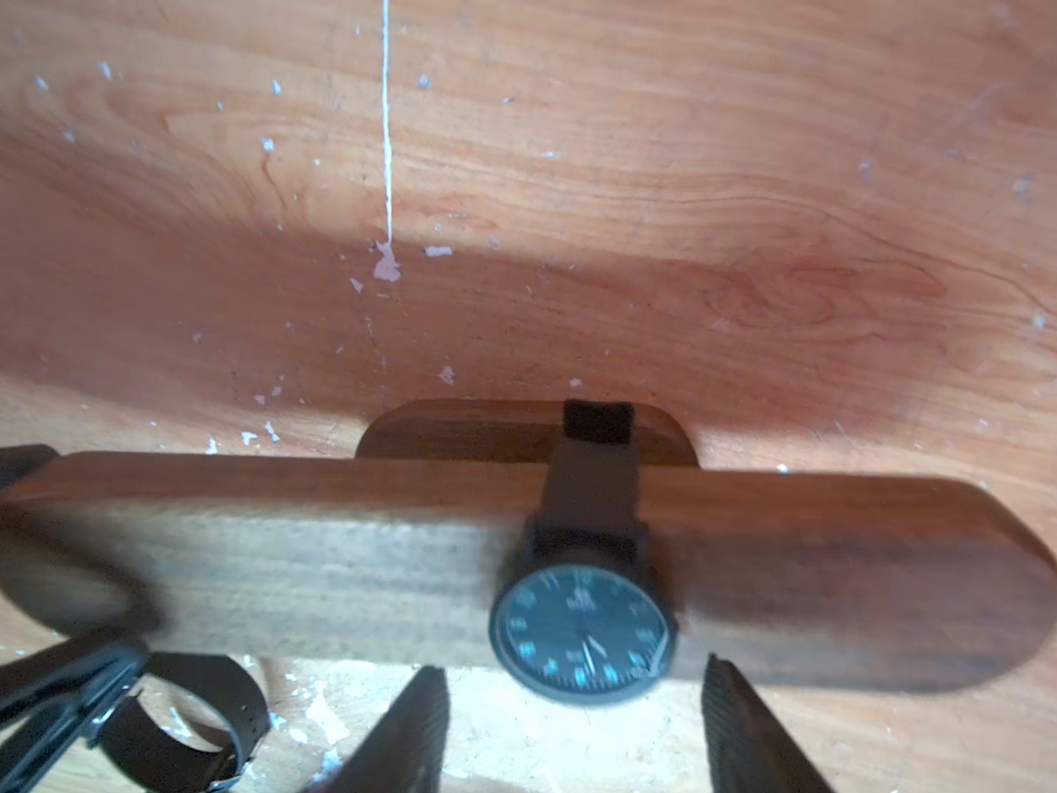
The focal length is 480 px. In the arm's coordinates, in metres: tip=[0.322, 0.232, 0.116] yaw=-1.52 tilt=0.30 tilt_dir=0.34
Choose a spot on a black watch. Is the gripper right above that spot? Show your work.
Black watch: at (582, 633)
Going straight down, the gripper lands at: (585, 658)
Offset right in the picture ~ -0.001 m
Offset up in the picture ~ 0.007 m
Picture right, in the arm's axes = (cos(yaw), sin(yaw)) = (cos(-1.52), sin(-1.52)) = (0.051, -0.999)
Picture up, in the arm's axes = (-sin(yaw), cos(yaw)) = (0.999, 0.051)
Move = offset right * picture right + offset up * picture up = -0.001 * (0.051, -0.999) + 0.007 * (0.999, 0.051) = (0.007, 0.001) m
New position = tip + move = (0.322, 0.232) + (0.007, 0.001) = (0.329, 0.233) m
Distance to move = sqrt(0.007**2 + 0.001**2) = 0.007 m
Lined up (within 0.02 m)? 0.007 < 0.02, so yes
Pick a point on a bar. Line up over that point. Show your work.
Bar: at (279, 565)
Going straight down, the gripper lands at: (585, 658)
Offset right in the picture ~ -0.072 m
Offset up in the picture ~ 0.015 m
Picture right, in the arm's axes = (cos(yaw), sin(yaw)) = (cos(-1.52), sin(-1.52)) = (0.051, -0.999)
Picture up, in the arm's axes = (-sin(yaw), cos(yaw)) = (0.999, 0.051)
Move = offset right * picture right + offset up * picture up = -0.072 * (0.051, -0.999) + 0.015 * (0.999, 0.051) = (0.011, 0.073) m
New position = tip + move = (0.322, 0.232) + (0.011, 0.073) = (0.333, 0.305) m
Distance to move = sqrt(0.011**2 + 0.073**2) = 0.074 m
Lined up already (within 0.02 m)? 0.074 >= 0.02, so no
